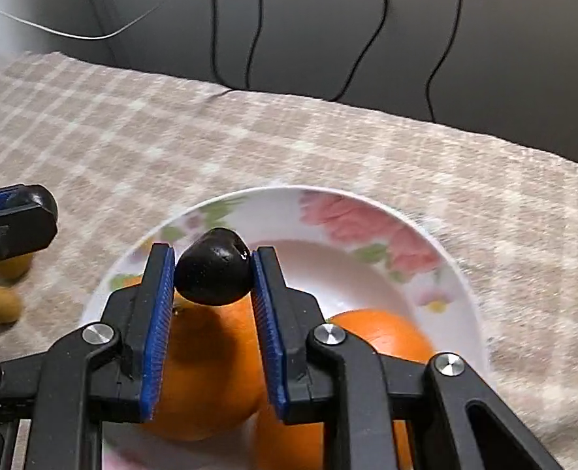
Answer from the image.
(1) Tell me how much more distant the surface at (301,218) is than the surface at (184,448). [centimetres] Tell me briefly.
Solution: 4.5 cm behind.
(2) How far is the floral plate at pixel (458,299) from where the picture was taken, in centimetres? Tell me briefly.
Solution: It's about 16.5 cm away.
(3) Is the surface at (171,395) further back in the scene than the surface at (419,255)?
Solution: no
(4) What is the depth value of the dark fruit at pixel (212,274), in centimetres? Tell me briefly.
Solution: Roughly 11.1 cm from the viewpoint.
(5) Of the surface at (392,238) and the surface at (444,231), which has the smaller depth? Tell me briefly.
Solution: The surface at (392,238) is closer to the camera.
